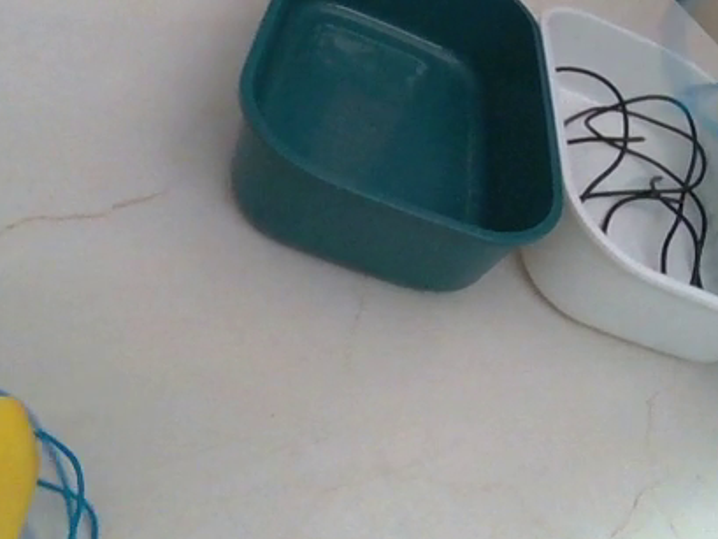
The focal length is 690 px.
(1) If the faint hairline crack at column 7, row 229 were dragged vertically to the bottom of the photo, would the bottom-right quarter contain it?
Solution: no
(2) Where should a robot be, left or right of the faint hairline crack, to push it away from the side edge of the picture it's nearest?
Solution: left
